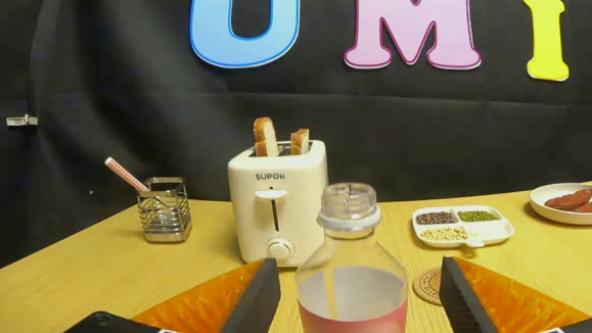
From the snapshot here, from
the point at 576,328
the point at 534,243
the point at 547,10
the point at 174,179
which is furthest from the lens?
the point at 547,10

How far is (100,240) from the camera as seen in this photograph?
520 millimetres

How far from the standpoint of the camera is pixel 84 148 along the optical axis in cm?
78.4

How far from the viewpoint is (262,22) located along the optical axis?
28.38 inches

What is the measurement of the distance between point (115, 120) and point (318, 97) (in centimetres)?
52.7

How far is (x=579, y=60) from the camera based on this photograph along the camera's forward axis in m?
0.708

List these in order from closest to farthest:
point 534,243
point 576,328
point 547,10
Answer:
point 576,328
point 534,243
point 547,10

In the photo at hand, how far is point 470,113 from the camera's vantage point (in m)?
0.742

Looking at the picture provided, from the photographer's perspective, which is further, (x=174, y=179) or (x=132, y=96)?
(x=132, y=96)

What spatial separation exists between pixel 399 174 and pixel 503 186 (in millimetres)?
309

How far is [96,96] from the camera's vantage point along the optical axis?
0.759 m

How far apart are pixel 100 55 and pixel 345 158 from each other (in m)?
0.714

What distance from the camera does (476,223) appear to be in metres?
0.492

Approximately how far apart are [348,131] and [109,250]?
1.897 ft

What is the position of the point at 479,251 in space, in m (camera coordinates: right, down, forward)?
(0.254, 0.150, 0.419)

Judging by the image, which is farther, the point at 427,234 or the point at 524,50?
the point at 524,50

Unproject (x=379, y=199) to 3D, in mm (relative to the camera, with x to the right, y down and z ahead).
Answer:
(198, 94, 788)

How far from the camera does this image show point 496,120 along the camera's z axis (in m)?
0.744

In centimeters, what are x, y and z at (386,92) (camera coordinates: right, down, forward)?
(20.9, -19.7, 73.9)

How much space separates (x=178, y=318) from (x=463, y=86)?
82.6 cm

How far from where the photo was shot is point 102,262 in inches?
17.50

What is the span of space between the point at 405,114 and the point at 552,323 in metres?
0.727

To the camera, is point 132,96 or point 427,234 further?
point 132,96
